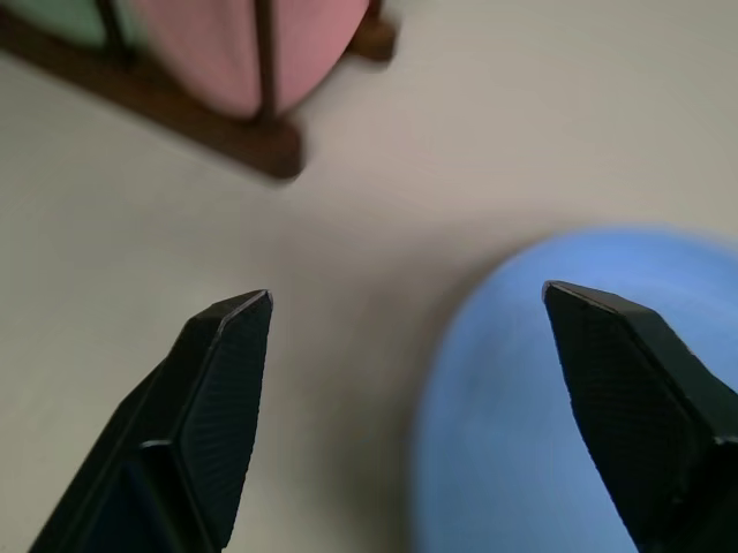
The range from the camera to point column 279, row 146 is 183mm.
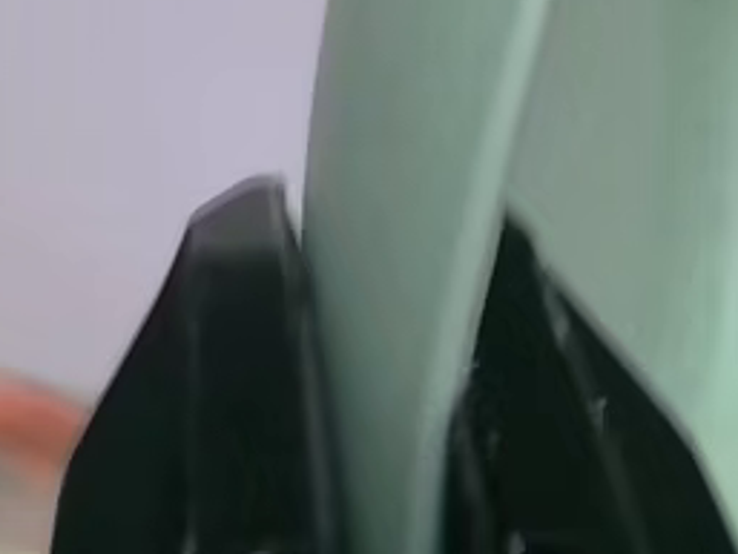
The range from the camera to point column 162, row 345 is 66mm.
